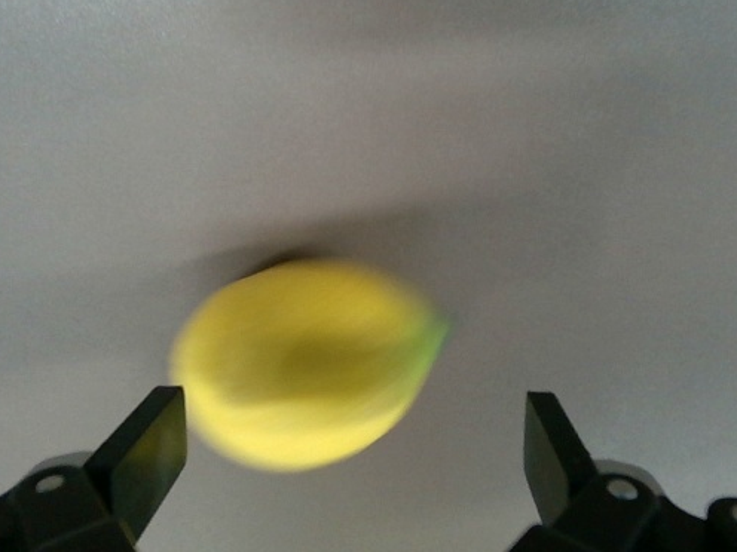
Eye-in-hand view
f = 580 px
**Question:** Say whether the yellow lemon near (x=309, y=355) is less than 2 inches from the pincer tips. True or false?
**Answer:** True

